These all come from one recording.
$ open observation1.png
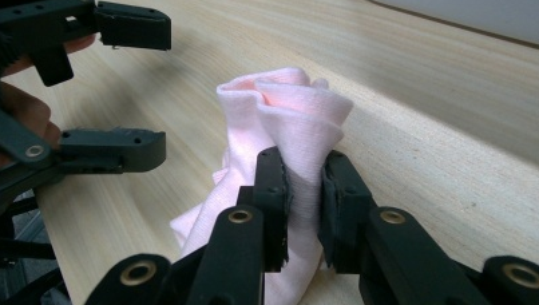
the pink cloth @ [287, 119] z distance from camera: 8 cm
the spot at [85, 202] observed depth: 19 cm
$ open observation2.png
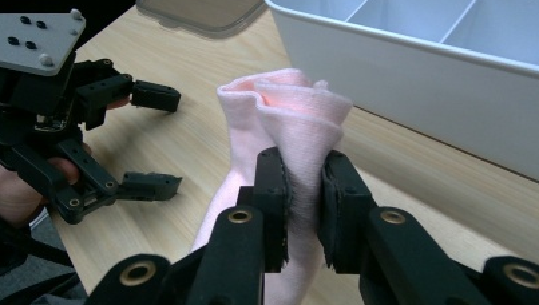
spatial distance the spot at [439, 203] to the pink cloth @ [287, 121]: 14 cm
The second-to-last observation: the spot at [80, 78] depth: 25 cm
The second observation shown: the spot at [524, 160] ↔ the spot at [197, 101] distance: 25 cm
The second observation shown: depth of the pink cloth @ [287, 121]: 8 cm
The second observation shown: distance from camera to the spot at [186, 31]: 36 cm
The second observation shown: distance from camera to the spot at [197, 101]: 28 cm
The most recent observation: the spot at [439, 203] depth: 17 cm
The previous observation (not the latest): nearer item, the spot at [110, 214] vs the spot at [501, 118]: the spot at [501, 118]
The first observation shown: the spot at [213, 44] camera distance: 19 cm
